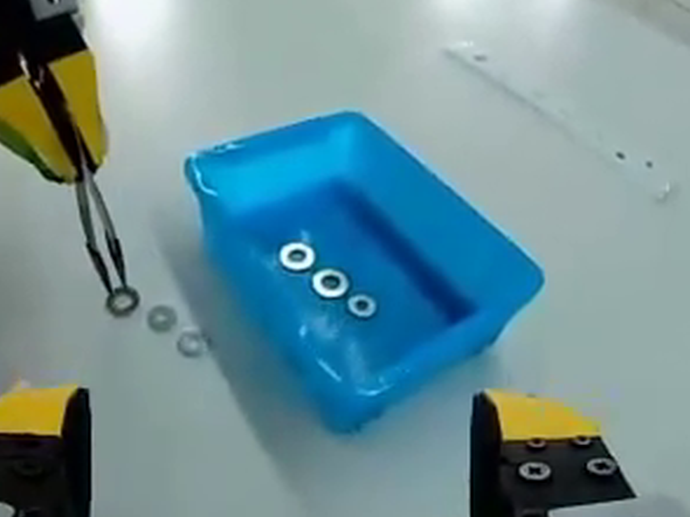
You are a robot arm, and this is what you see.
Give me the range from the camera to the spot at [333, 508]. Answer in inches. Roughly is fine. Use a full sentence.
The spot at [333, 508] appears at a camera distance of 8 inches.
Estimate, in the real 3D scene, the distance from the spot at [104, 61] to the spot at [438, 408]. Answer in inches. Roughly is fine. Use a full sentence.
In the real scene, the spot at [104, 61] and the spot at [438, 408] are separated by 17 inches, point to point.
Compute the depth of the spot at [613, 216] in camera coordinates. Answer in inches. Roughly is fine. Use a full sentence.
The spot at [613, 216] appears at a camera distance of 14 inches.
Find the distance between the spot at [286, 405] and the camera. Answer in inches. Roughly is fine. Tell me briefly.
The spot at [286, 405] is at a depth of 9 inches.
If you measured from the camera, would the spot at [104, 61] or the spot at [541, 195] be closer? Use a full sentence.
Of the two, the spot at [104, 61] and the spot at [541, 195], the one nearest the camera is the spot at [541, 195].
